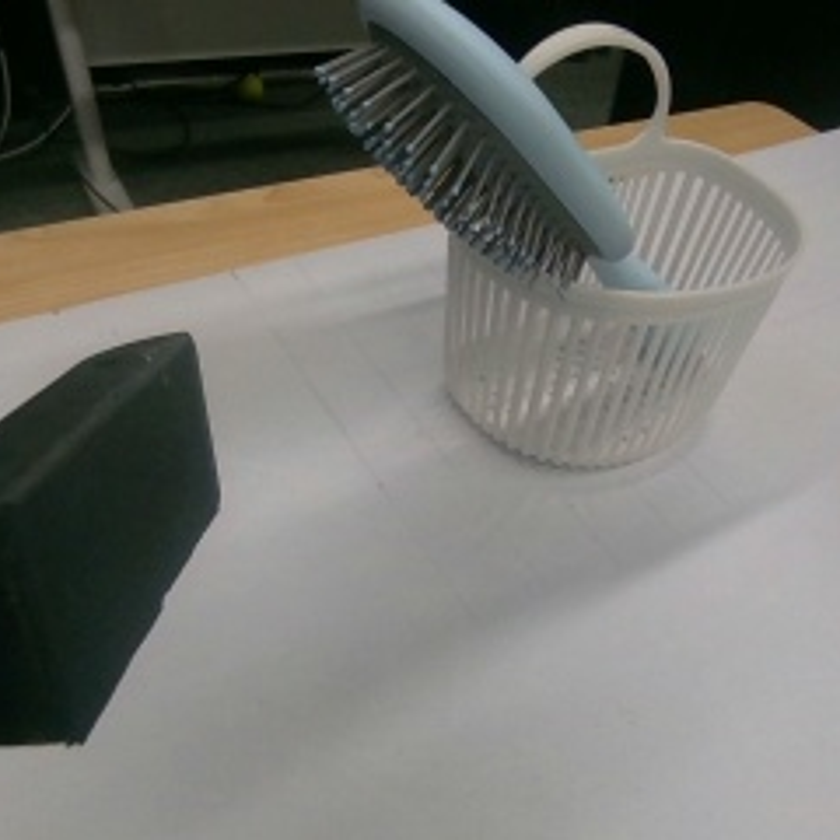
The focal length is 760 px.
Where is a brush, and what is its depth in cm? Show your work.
Location: (442, 103)
Edge pixels: (437, 220), (551, 106)
Size in the image = sqrt((551 - 437)^2 + (220 - 106)^2) = 161 px
Actual size: about 4.2 cm
Distance from the camera = focal length * actual size / size in the image = 760 * 4.2 / 161 = 19.8 cm
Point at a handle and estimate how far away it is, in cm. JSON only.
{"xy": [589, 36], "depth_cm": 26.8}
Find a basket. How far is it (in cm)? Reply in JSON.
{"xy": [589, 365], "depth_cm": 26.5}
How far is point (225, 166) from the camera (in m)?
1.677
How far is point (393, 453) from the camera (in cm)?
30.3
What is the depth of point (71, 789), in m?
0.202
